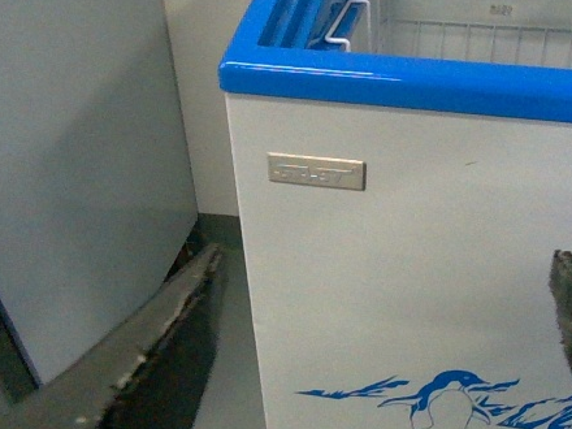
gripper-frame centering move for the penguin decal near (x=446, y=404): 9 cm to the right; 36 cm down
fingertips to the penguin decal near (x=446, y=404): 42 cm
